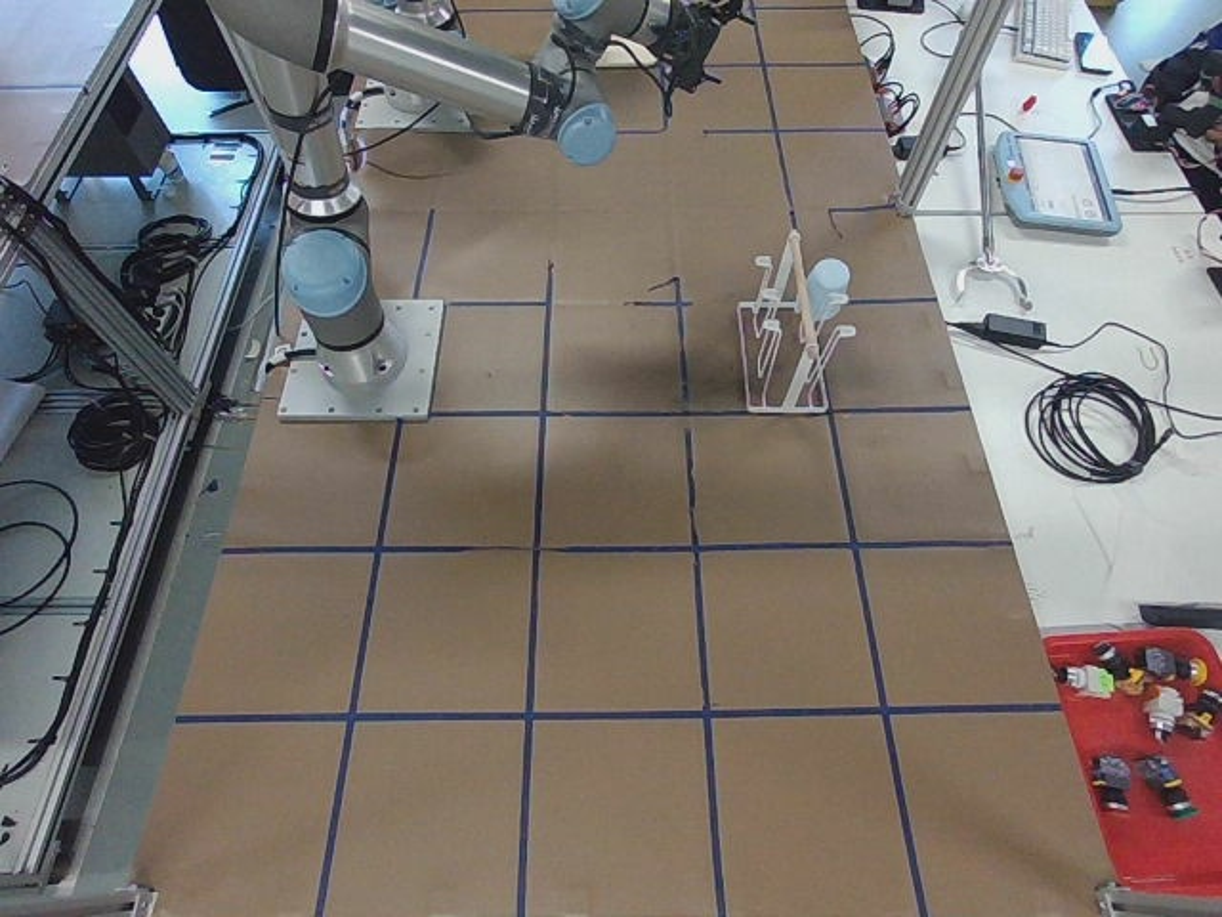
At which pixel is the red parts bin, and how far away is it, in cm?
(1142, 705), 100.0 cm
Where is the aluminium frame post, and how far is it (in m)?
(942, 115), 1.214 m
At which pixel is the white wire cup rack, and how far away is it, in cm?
(783, 367), 121.0 cm
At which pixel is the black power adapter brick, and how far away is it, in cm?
(1012, 329), 133.0 cm
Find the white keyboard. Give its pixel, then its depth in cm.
(1047, 41), 176.6 cm
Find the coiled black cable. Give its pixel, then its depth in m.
(1091, 426), 1.244 m
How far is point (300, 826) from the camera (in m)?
0.884
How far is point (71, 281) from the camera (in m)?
1.544
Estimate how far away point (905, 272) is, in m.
1.330
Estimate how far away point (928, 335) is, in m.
1.254
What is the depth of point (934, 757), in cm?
91.3
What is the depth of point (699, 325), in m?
1.272
